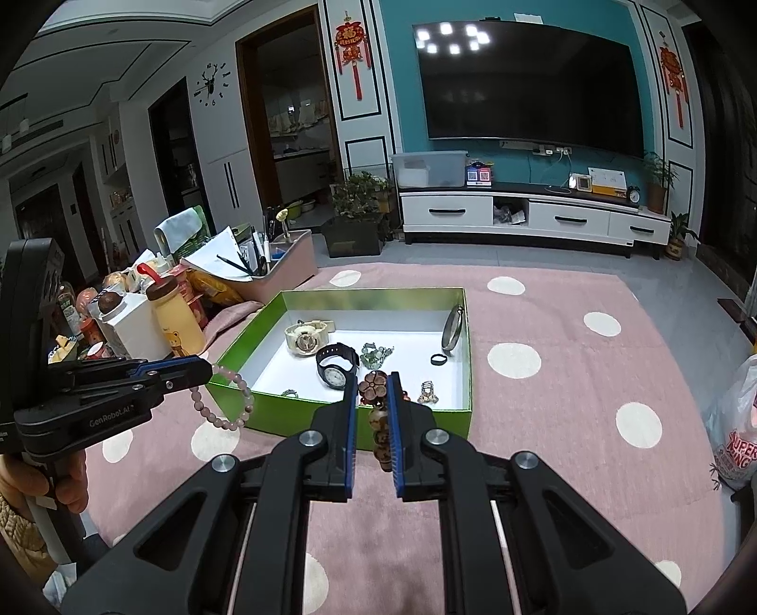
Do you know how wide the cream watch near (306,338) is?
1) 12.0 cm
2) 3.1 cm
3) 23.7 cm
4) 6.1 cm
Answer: 4
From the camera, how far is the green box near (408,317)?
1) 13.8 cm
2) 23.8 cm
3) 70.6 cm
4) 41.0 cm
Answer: 4
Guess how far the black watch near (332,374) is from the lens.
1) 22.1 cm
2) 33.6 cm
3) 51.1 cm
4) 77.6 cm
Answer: 2
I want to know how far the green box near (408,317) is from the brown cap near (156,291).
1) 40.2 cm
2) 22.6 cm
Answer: 1
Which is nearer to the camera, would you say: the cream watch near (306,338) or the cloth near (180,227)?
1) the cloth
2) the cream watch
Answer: 2
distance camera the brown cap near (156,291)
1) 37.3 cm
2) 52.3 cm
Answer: 1
